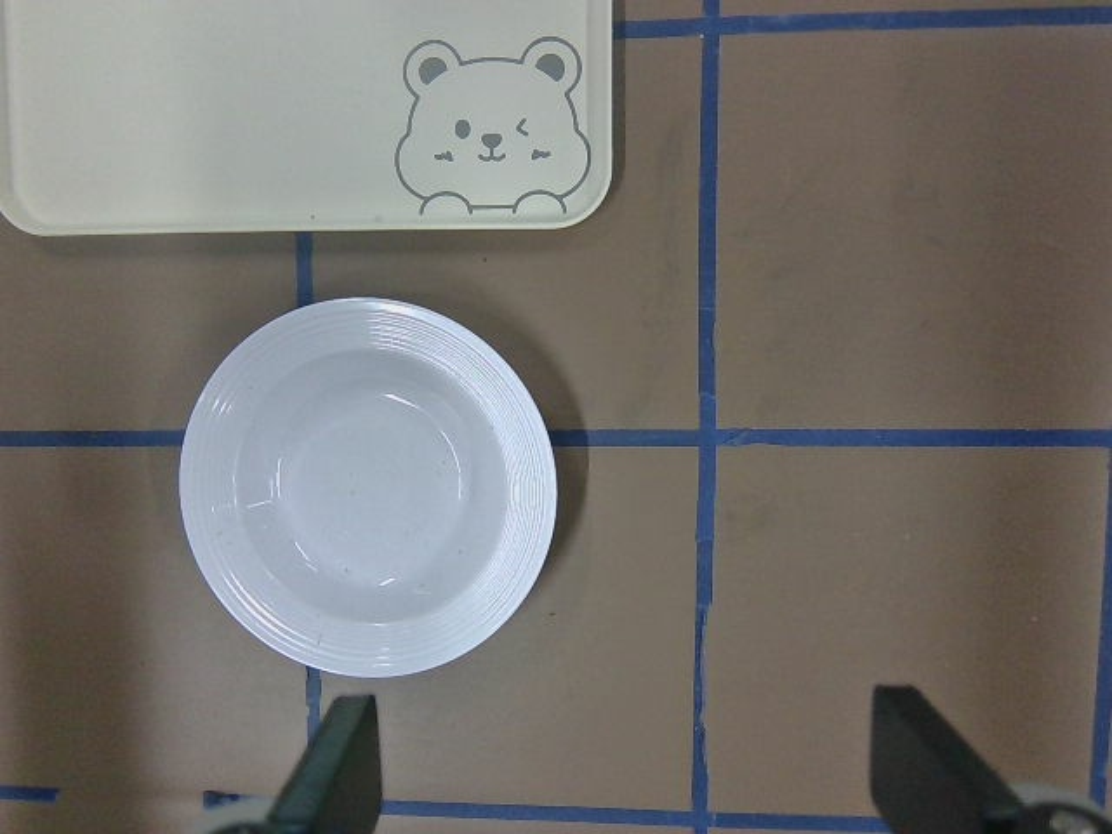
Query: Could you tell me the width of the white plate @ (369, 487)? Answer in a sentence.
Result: For the white plate @ (369, 487), the width is 22.2cm.
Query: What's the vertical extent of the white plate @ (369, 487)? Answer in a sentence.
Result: As it sits, the white plate @ (369, 487) is 3.2cm tall.
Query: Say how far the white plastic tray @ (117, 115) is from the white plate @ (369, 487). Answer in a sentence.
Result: From the white plastic tray @ (117, 115) to the white plate @ (369, 487) it is 27.5cm.
